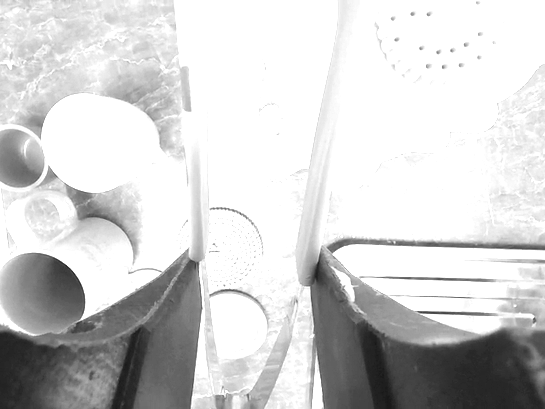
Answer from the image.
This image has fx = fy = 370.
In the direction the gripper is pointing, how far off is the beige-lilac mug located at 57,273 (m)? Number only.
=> 0.114
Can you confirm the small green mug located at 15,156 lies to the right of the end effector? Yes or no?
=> no
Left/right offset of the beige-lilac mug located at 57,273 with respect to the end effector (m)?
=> 0.216 to the left
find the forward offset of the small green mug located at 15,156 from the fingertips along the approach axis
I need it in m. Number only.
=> 0.208
